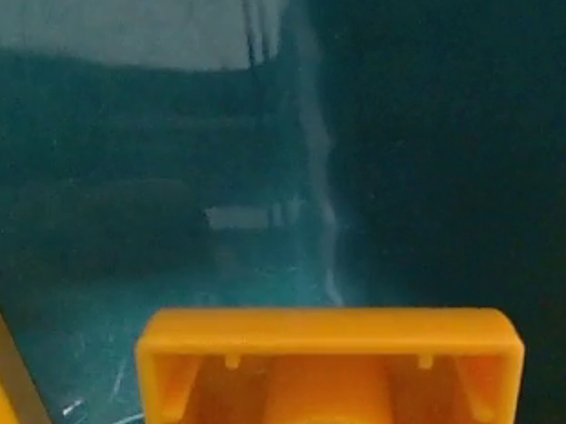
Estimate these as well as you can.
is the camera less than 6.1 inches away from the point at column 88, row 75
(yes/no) Yes
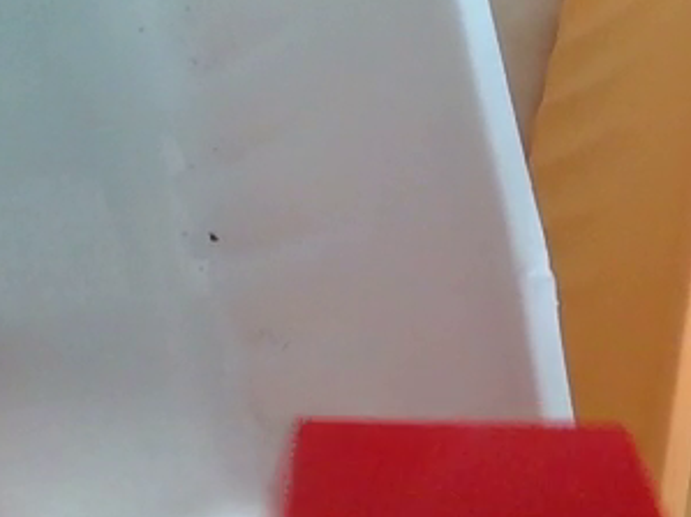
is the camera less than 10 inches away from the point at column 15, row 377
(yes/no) Yes
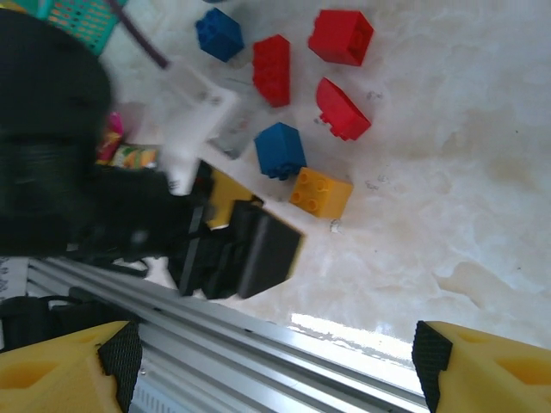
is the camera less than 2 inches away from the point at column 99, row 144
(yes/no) No
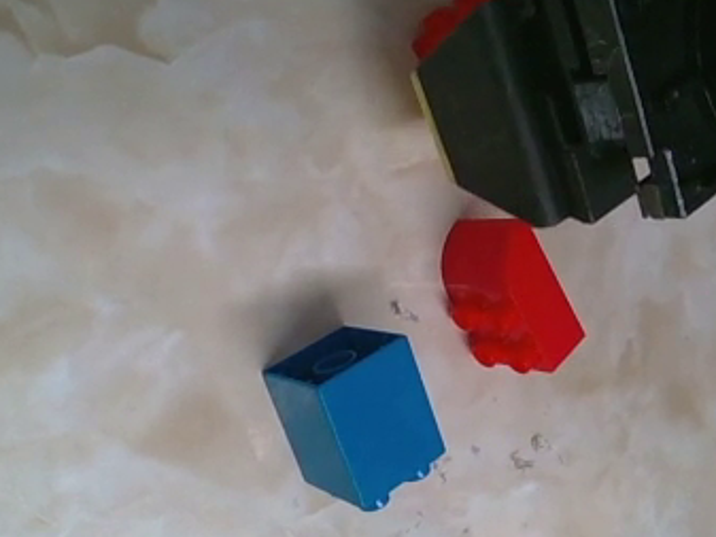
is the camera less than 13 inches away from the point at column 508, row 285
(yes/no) Yes
